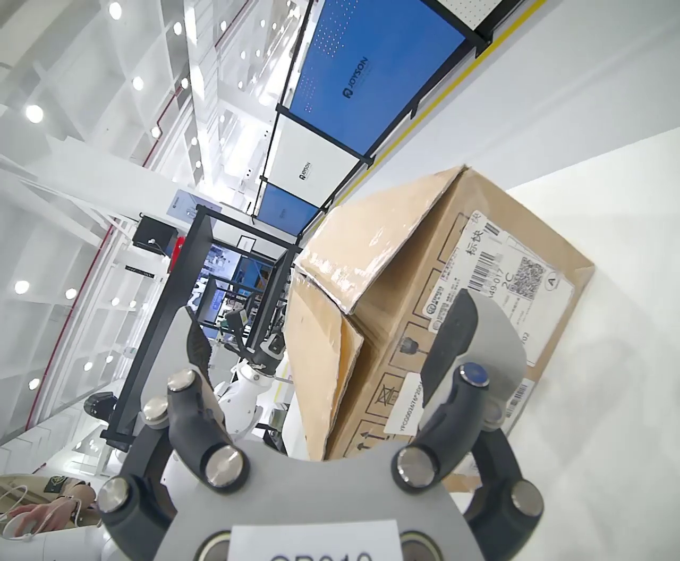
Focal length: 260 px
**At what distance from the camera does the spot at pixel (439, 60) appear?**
Roughly 69.7 in.

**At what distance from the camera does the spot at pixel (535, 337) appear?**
Roughly 8.2 in.

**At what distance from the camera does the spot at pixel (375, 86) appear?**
Roughly 82.0 in.

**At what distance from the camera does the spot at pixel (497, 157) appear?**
Roughly 46.3 in.

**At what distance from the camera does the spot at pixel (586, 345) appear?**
Roughly 7.7 in.

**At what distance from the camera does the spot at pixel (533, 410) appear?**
Roughly 8.5 in.

